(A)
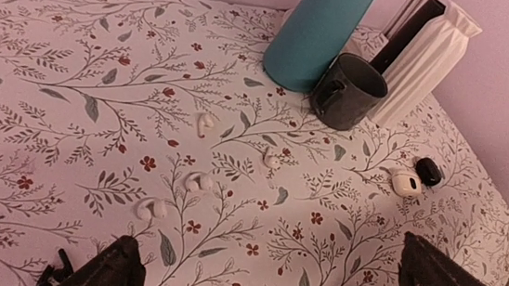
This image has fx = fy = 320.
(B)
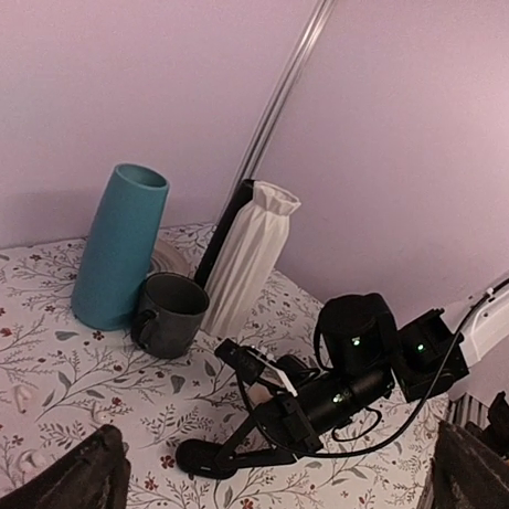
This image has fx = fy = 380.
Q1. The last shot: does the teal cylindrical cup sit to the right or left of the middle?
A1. Left.

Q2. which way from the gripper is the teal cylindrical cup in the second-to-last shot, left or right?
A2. Right.

